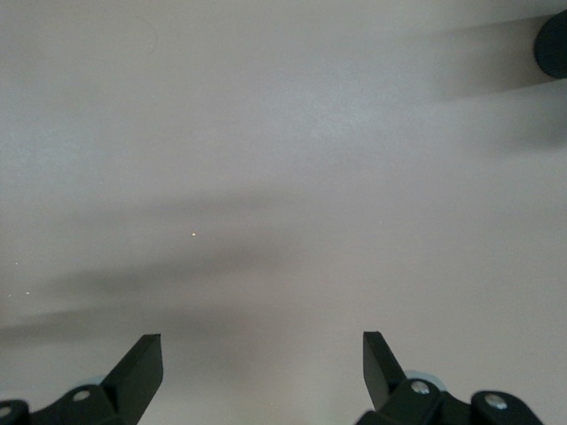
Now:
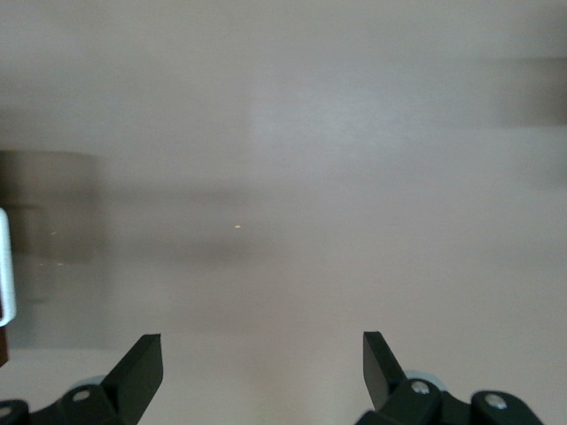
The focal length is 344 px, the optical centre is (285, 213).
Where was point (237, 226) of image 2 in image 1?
[194, 233]
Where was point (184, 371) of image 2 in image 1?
[165, 383]
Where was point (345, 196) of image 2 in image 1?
[295, 190]
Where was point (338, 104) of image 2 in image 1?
[275, 101]
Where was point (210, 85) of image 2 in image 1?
[147, 99]
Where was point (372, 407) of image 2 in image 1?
on the gripper
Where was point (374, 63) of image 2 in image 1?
[304, 55]
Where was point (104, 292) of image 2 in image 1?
[75, 315]
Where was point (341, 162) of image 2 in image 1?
[286, 157]
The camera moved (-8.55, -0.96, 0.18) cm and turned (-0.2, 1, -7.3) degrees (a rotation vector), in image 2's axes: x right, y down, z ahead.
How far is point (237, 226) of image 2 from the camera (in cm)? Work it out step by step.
In image 1: (194, 233)
Lens distortion: small
With the camera's turn undone = (194, 233) rotated by (0.2, -1, 7.3) degrees = (186, 220)
Shift in x = 186 - 237 = -51 px
Pixels from centre = 186 - 285 = -99 px
Depth = (focal length * move right - pixels from centre * move ahead) / shift = (344 * (-8.55) - (-99) * 0.18) / (-51) = (-2941.2 - (-17.82)) / (-51) = -2923.38 / (-51) = 57.3 cm
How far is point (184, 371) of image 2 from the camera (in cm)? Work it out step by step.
In image 1: (165, 383)
Lens distortion: small
With the camera's turn undone = (165, 383) rotated by (0.2, -1, 7.3) degrees = (138, 366)
Shift in x = 138 - 184 = -46 px
Pixels from centre = 138 - 285 = -147 px
Depth = (focal length * move right - pixels from centre * move ahead) / shift = (344 * (-8.55) - (-147) * 0.18) / (-46) = (-2941.2 - (-26.46)) / (-46) = -2914.74 / (-46) = 63.4 cm
